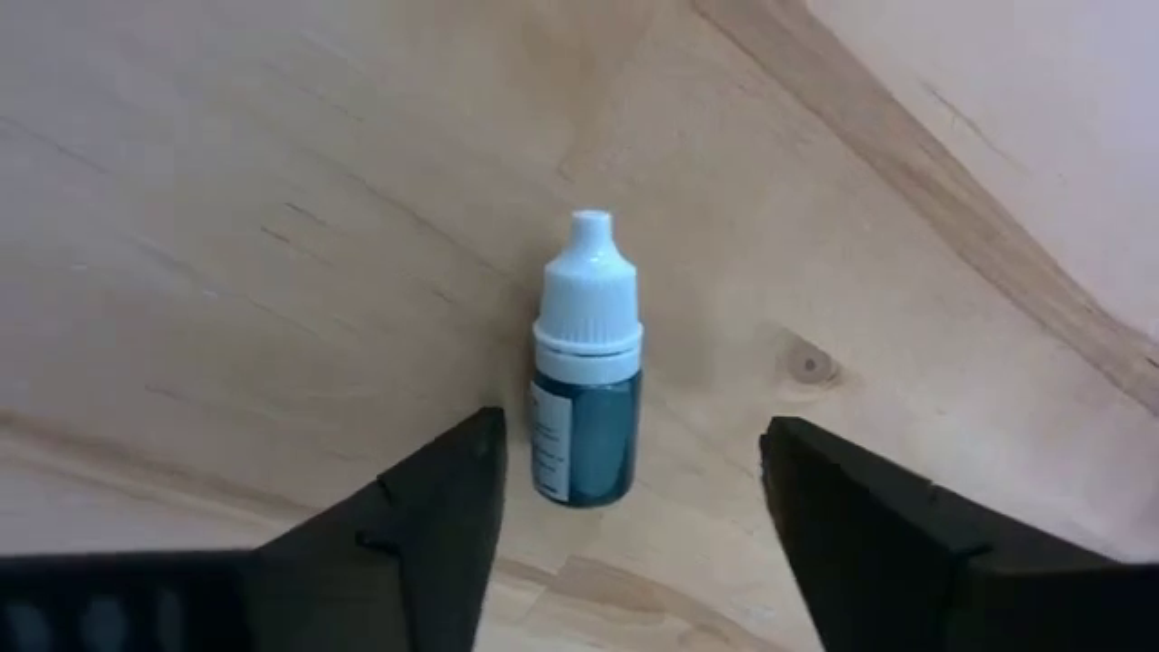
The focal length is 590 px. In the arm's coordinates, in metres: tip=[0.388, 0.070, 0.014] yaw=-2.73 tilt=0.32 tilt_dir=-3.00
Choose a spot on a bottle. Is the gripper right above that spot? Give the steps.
Bottle: pixel (589, 328)
Going straight down, the gripper lands at: (639, 433)
Gap right in the image ≈ -0.010 m
Gap up in the image ≈ 0.024 m
Image right, in the arm's axes = (cos(yaw), sin(yaw)) = (cos(-2.73), sin(-2.73)) = (-0.916, -0.400)
Image up, in the arm's axes = (-sin(yaw), cos(yaw)) = (0.400, -0.916)
Move = gap right * image right + gap up * image up = -0.010 * (-0.916, -0.400) + 0.024 * (0.400, -0.916) = (0.019, -0.018) m
Target = tip + move = (0.388, 0.070) + (0.019, -0.018) = (0.407, 0.052) m
Distance to move = sqrt(0.019^2 + (-0.018)^2) = 0.026 m
Lined up (within 0.02 m)? 0.026 >= 0.02, so no
